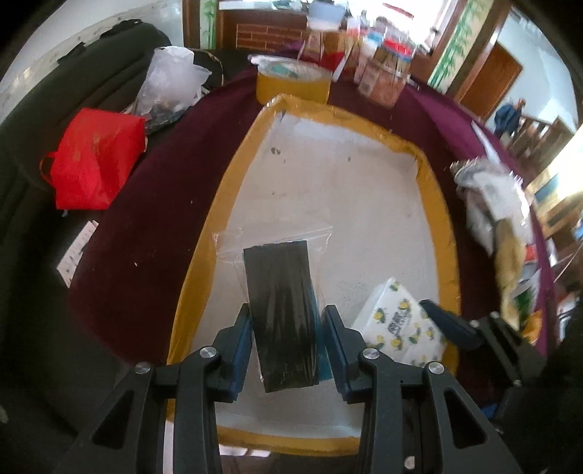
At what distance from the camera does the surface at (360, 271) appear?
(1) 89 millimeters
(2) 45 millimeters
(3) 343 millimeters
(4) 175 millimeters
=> 4
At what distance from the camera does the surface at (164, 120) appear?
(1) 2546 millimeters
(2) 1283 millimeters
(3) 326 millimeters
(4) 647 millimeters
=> 4
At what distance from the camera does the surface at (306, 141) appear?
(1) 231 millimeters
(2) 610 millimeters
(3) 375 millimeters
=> 1
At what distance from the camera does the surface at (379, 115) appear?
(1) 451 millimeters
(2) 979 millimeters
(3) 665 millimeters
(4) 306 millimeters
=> 4
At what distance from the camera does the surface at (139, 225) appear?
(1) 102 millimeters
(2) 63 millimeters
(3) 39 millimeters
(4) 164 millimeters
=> 4
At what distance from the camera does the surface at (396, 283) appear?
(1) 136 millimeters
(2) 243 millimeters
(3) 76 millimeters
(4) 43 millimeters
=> 1
